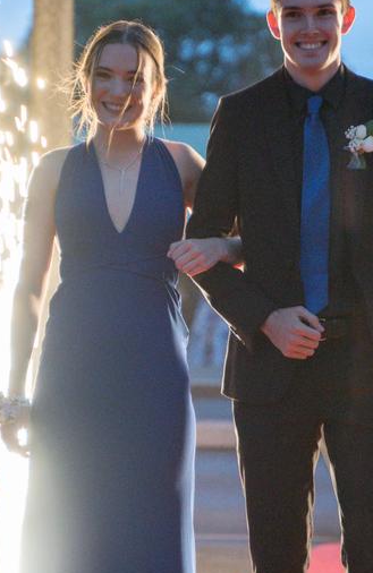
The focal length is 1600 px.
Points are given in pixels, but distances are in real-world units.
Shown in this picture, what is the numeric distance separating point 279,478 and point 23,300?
3.04ft

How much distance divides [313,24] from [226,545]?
6.38 m

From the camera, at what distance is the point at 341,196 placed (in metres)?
4.35

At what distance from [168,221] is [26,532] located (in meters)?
0.99

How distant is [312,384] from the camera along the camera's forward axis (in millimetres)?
4349

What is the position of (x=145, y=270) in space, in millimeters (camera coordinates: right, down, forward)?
(-117, -47, 4616)

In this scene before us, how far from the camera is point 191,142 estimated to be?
3739cm

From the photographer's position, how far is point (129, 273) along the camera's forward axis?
4612 millimetres

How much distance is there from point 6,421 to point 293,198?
3.48 feet

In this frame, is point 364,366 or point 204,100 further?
point 204,100

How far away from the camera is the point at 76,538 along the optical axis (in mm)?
4551

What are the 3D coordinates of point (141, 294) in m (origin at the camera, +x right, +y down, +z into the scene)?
(-0.13, 0.02, 4.62)

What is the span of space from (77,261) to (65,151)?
355 mm

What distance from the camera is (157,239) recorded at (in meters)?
4.63

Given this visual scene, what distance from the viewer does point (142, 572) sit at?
14.8 feet

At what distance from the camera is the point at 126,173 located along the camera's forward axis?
4681mm

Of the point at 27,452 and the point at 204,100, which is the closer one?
the point at 27,452

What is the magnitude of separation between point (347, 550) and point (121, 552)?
2.10 feet

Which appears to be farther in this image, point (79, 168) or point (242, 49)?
point (242, 49)

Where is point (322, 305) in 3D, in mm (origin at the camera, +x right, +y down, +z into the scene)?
(370, 51, 4361)

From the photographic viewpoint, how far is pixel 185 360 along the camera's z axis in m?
4.70
